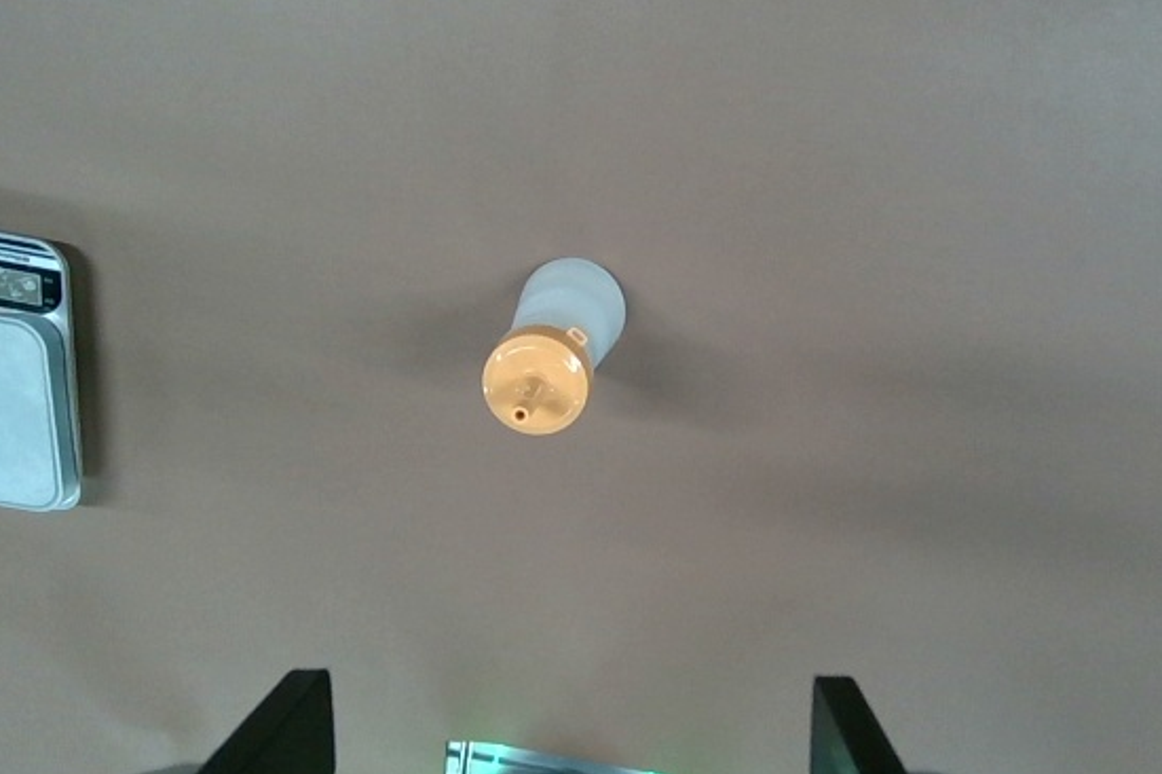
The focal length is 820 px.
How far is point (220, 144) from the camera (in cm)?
52.8
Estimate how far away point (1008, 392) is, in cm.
55.5
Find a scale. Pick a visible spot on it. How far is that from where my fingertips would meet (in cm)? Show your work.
Where the fingertips would meet: pixel (579, 692), depth ≈ 16.4 cm
Scale: pixel (15, 379), depth ≈ 55.3 cm
Forward = object depth - fingertip depth = 55.3 - 16.4 = 38.9 cm
Right of the fingertips ≈ -41.1 cm
Down from the fingertips ≈ -7.0 cm
Total distance = √(forward² + right² + down²) = √(38.9² + (-41.1)² + (-7.0)²) = 57.0 cm
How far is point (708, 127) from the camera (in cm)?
50.8
